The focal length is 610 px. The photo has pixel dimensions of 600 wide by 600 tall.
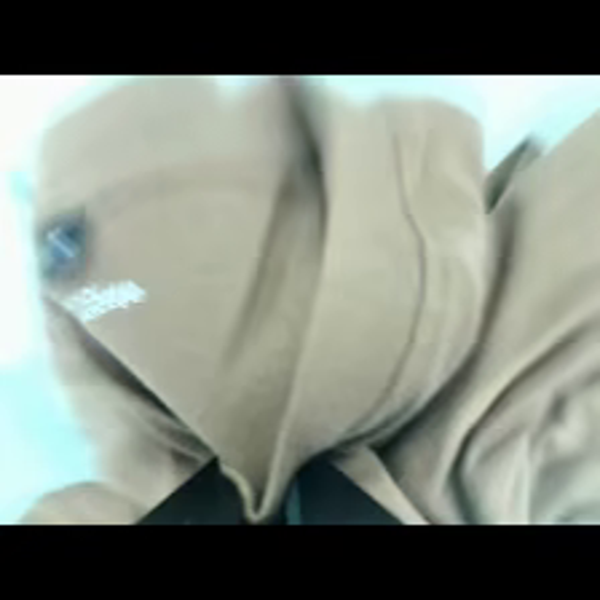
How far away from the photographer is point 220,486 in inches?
5.98

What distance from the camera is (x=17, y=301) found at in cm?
31.2

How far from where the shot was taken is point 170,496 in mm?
145

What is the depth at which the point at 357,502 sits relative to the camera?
0.14 meters

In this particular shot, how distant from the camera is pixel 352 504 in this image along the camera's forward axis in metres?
0.14
